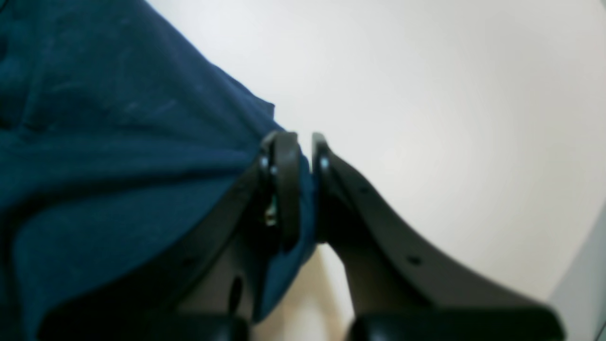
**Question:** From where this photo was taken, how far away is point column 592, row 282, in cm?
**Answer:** 22.5 cm.

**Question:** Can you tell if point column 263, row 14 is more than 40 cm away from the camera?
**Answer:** No.

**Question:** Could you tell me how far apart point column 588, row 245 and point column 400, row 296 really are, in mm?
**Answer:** 289 mm.

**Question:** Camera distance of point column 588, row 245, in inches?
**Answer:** 8.8 in.

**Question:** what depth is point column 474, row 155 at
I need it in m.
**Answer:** 0.199 m.

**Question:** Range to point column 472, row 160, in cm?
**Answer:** 19.8 cm.

